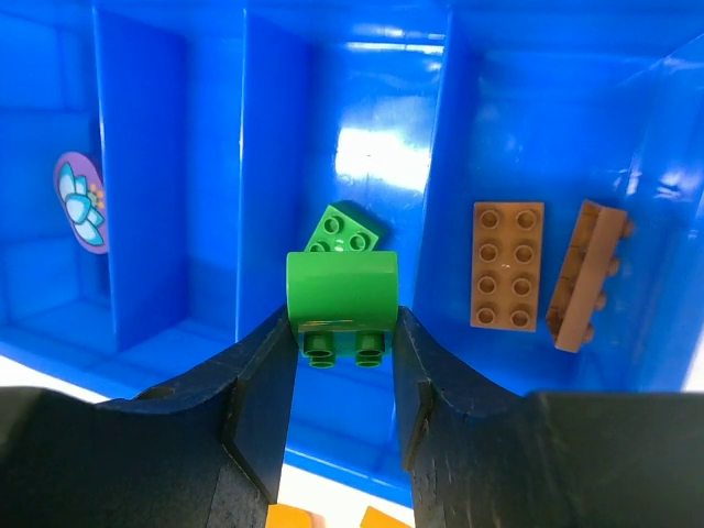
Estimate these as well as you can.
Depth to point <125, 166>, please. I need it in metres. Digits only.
0.226
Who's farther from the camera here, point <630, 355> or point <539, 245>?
point <539, 245>
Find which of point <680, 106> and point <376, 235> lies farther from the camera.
point <376, 235>
